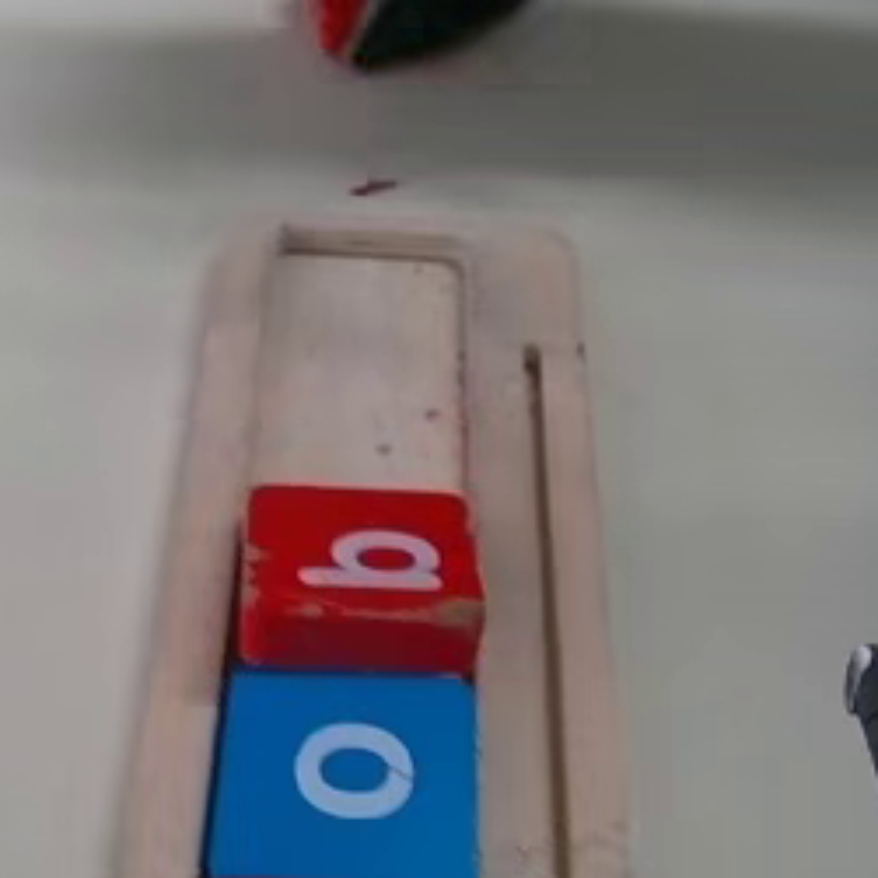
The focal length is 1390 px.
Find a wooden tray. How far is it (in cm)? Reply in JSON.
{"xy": [376, 358], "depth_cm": 21.8}
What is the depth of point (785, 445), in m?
0.21
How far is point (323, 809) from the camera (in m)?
0.16
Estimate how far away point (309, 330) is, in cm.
22.1
